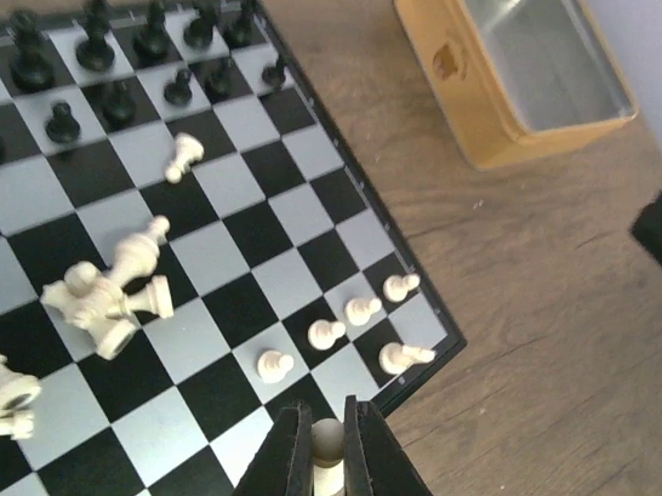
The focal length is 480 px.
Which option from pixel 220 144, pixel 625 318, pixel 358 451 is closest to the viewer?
pixel 358 451

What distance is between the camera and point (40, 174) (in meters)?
0.225

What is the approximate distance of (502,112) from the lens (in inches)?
14.06

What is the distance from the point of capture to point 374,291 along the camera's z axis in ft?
0.957

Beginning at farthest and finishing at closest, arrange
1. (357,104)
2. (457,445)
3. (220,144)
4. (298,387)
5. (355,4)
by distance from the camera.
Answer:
1. (355,4)
2. (357,104)
3. (457,445)
4. (220,144)
5. (298,387)

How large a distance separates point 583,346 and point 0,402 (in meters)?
0.399

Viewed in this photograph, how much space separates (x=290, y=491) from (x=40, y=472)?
0.585ft

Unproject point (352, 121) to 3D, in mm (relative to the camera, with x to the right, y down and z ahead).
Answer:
(16, -93, 353)

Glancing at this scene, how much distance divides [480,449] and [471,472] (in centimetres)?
1.7

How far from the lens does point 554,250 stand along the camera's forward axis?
0.414 meters

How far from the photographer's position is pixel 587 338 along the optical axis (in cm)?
39.6

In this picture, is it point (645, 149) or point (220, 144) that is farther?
point (645, 149)

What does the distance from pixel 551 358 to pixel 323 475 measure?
333 mm

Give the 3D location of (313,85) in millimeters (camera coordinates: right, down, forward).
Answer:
(-13, -118, 347)

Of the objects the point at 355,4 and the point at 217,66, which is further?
the point at 355,4

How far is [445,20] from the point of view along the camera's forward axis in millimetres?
381

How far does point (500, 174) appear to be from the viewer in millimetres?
413

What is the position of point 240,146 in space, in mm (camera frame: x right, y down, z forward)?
(-53, -60, 282)

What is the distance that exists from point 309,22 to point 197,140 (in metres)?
0.160

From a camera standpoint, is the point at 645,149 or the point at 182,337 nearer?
the point at 182,337

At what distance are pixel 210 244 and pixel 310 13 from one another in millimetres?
220

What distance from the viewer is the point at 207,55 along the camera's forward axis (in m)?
0.293

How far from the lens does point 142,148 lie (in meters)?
0.253
